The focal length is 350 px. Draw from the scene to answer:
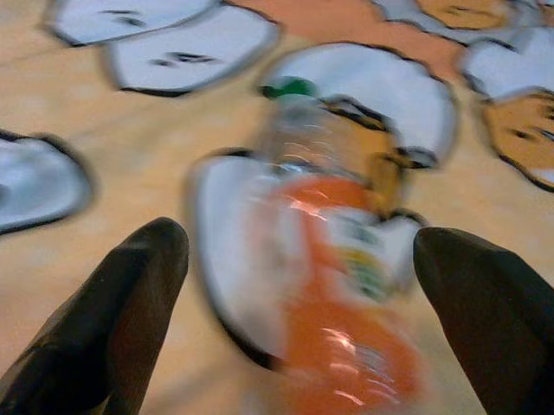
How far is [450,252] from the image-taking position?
85mm

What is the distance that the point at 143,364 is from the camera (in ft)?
0.236

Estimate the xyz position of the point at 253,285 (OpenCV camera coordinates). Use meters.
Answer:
(-0.011, 0.037, 0.162)

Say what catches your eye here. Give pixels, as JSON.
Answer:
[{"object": "clear plastic bottle", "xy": [333, 260]}]

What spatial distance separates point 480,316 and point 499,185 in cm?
18.2

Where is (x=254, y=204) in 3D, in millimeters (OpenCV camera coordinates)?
(-12, -1, 184)

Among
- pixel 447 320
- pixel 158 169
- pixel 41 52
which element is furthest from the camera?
pixel 41 52

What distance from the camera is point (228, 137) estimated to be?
21.1 centimetres

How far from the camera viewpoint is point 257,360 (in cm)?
14.6

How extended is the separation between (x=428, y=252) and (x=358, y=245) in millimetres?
59

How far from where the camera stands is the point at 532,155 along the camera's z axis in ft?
0.798

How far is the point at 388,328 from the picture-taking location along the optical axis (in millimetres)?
127

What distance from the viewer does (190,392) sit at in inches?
5.44

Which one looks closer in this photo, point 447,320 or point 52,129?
point 447,320

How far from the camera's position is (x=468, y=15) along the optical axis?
0.356m

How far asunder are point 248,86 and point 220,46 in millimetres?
53

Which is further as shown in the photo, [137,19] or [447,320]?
[137,19]
